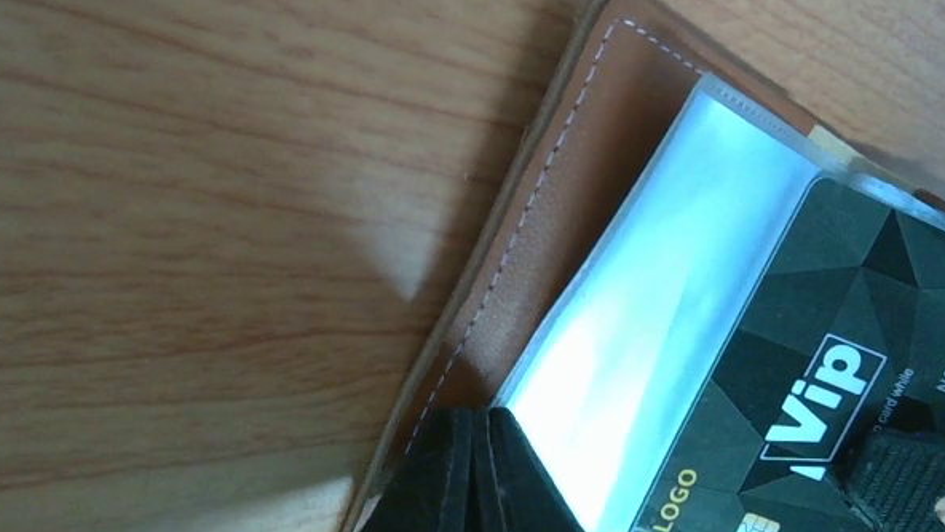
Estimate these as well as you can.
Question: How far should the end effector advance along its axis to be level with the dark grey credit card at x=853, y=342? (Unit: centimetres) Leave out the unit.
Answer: 3.4

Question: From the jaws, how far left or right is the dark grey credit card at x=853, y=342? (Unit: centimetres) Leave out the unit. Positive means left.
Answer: -7.9

